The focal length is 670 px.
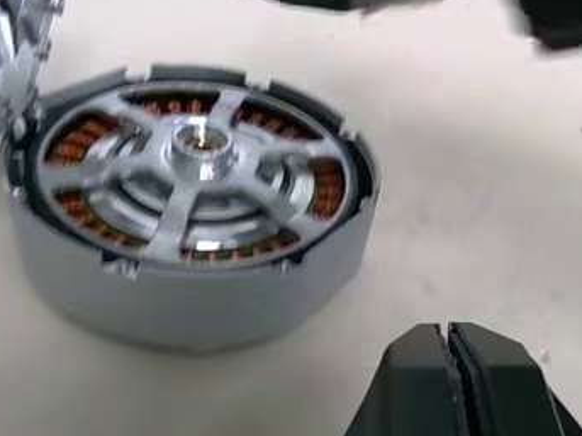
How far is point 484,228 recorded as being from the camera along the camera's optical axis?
8.27 inches

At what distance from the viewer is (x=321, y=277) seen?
6.67 inches

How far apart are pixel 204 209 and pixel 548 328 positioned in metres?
0.098

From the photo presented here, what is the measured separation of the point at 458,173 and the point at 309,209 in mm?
80

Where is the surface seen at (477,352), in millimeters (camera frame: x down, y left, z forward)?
(16, -22, 77)

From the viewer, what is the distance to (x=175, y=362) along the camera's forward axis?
159 mm

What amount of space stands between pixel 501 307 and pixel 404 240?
0.119 feet

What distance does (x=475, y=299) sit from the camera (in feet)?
0.606

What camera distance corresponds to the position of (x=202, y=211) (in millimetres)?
168

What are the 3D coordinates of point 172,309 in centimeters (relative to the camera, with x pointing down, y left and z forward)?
(2.1, 2.7, 15.6)

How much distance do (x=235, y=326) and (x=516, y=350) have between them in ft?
0.310

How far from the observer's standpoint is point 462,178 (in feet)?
0.752

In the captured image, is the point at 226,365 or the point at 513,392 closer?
the point at 513,392

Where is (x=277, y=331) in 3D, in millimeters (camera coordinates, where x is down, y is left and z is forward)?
(29, 3, 168)

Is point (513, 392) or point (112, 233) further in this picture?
point (112, 233)

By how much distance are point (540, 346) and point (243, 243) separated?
0.084 meters

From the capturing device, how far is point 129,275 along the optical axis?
0.498 feet

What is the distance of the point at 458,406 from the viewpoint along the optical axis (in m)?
0.069

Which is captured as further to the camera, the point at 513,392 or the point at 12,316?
the point at 12,316

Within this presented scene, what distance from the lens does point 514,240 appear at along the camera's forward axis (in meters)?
0.207

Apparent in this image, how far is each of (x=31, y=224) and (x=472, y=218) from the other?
128 mm
